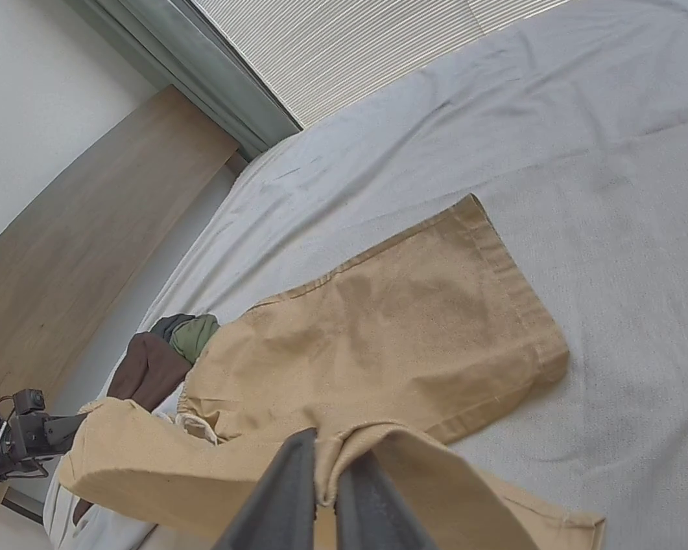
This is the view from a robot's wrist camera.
(1) Tell which is farther away: the spot at pixel (593,449) or the spot at pixel (601,208).
Solution: the spot at pixel (601,208)
(2) Tell which is farther away: the spot at pixel (478,181) or the spot at pixel (580,337).
Solution: the spot at pixel (478,181)
(3) Tell which is farther away: the spot at pixel (246,304) or the spot at pixel (327,39).
Solution: the spot at pixel (327,39)
(4) What distance is the spot at pixel (347,77) from the camera at?
Solution: ~1063 mm
(5) If you stretched a string from the spot at pixel (601,208) straight to the spot at pixel (478,181), how long would it be?
Solution: ~162 mm
(6) What is the direct line distance between the spot at pixel (327,39) and the spot at pixel (347,77)?
Solution: ~150 mm
